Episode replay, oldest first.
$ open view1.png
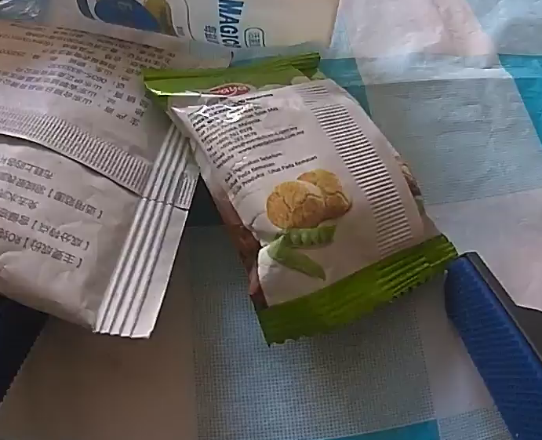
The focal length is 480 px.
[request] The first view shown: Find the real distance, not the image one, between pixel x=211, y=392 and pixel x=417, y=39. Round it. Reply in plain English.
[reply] roughly 5 inches
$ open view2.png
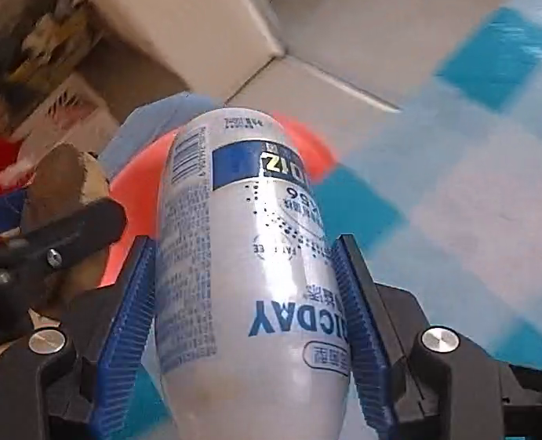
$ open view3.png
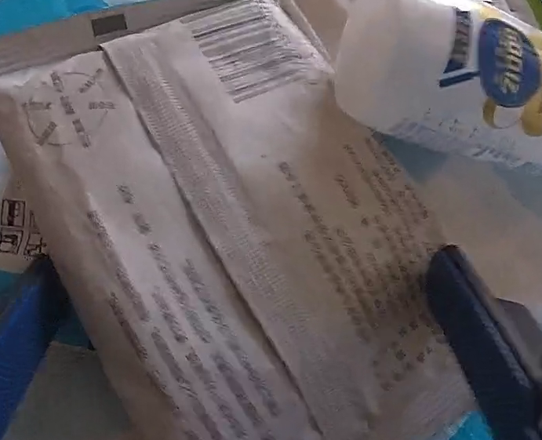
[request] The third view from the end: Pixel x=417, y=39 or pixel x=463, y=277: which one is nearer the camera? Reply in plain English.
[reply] Pixel x=463, y=277, I think.
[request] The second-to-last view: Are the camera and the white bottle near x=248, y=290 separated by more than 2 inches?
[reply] Yes
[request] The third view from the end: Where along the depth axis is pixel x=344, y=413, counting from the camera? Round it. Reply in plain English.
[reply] Close to 4 inches.
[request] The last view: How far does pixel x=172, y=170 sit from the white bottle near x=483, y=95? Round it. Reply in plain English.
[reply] It's about 3 inches.
